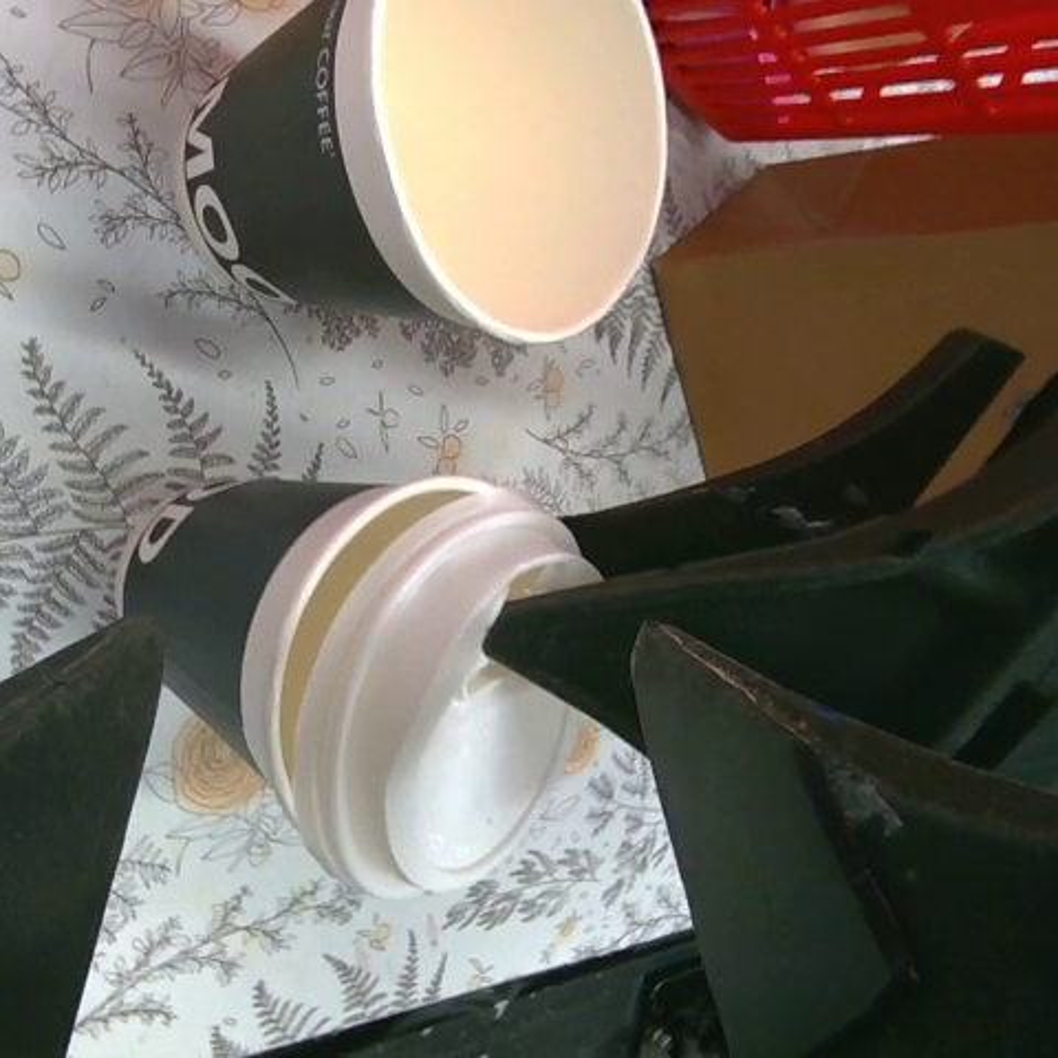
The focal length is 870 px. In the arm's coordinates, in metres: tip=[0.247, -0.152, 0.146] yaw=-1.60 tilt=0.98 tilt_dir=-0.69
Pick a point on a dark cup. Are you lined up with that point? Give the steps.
Dark cup: pixel (214, 585)
Where the gripper would land, going straight down: (310, 613)
Error right in the image ≈ 0.000 m
Error up in the image ≈ 0.000 m
Image right, in the arm's axes = (cos(yaw), sin(yaw)) = (cos(-1.60), sin(-1.60)) = (-0.029, -1.000)
Image up, in the arm's axes = (-sin(yaw), cos(yaw)) = (1.000, -0.029)
Move = error right × image right + error up × image up = 0.000 × (-0.029, -1.000) + 0.000 × (1.000, -0.029) = (0.000, 0.000) m
Goal = tip + move = (0.247, -0.152) + (0.000, 0.000) = (0.247, -0.152) m
Length of the move = √(0.000² + 0.000²) = 0.000 m
Lined up (within 0.02 m)? 0.000 < 0.02, so yes
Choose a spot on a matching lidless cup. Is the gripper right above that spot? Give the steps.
Matching lidless cup: pixel (490, 133)
Where the gripper would land, going straight down: (310, 613)
Error right in the image ≈ 0.053 m
Error up in the image ≈ 0.099 m
Image right, in the arm's axes = (cos(yaw), sin(yaw)) = (cos(-1.60), sin(-1.60)) = (-0.029, -1.000)
Image up, in the arm's axes = (-sin(yaw), cos(yaw)) = (1.000, -0.029)
Move = error right × image right + error up × image up = 0.053 × (-0.029, -1.000) + 0.099 × (1.000, -0.029) = (0.097, -0.056) m
Goal = tip + move = (0.247, -0.152) + (0.097, -0.056) = (0.344, -0.208) m
Length of the move = √(0.097² + (-0.056)²) = 0.112 m
Lined up (within 0.02 m)? 0.112 ≥ 0.02, so no
